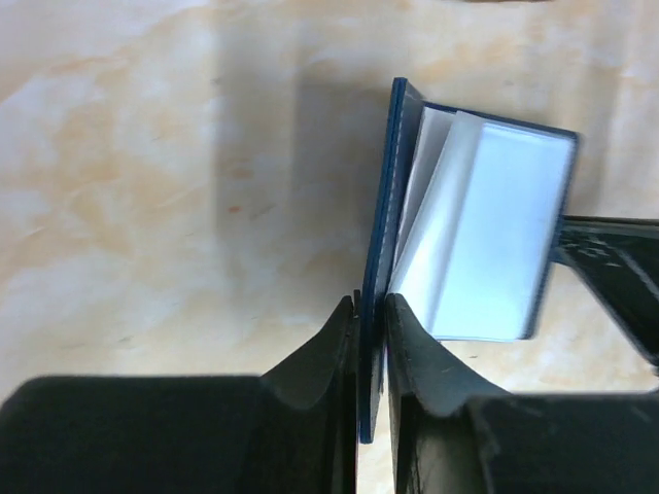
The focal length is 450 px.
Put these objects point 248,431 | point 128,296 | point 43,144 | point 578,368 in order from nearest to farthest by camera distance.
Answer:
point 248,431
point 43,144
point 128,296
point 578,368

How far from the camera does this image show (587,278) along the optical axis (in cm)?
21.3

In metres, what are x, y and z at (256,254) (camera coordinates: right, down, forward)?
(-0.026, 0.003, 0.164)

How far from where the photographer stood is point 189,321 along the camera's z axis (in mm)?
161

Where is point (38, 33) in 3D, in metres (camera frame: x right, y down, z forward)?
(-0.074, -0.054, 0.120)

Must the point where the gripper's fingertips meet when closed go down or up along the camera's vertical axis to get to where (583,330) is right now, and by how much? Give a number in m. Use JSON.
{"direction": "down", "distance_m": 0.037}

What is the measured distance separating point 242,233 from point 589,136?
0.193 metres

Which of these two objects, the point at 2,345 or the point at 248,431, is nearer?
the point at 248,431

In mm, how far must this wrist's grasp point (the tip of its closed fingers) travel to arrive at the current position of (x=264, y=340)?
52

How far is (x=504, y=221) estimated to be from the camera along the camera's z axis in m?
0.186

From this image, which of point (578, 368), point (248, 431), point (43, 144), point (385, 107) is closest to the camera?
point (248, 431)

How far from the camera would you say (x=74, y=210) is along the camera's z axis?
13.5 cm

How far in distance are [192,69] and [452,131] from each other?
0.092 m

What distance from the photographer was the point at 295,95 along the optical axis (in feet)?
0.502

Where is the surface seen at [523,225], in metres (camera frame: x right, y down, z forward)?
(0.086, -0.009, 0.189)

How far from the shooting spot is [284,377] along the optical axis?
81mm

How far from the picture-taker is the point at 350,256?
0.183 meters

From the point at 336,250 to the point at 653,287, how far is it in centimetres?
14.7

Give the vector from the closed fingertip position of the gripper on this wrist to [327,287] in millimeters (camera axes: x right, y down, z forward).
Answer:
(-15, -3, 34)

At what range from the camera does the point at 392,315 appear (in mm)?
124

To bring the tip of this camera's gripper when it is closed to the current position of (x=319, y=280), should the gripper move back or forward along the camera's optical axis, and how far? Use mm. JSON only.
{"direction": "forward", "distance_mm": 31}

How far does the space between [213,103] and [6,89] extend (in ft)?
0.168

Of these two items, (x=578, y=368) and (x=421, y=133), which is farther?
(x=578, y=368)

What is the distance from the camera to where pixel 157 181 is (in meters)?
0.142

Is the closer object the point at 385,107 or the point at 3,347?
the point at 3,347

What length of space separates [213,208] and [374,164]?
0.208 feet
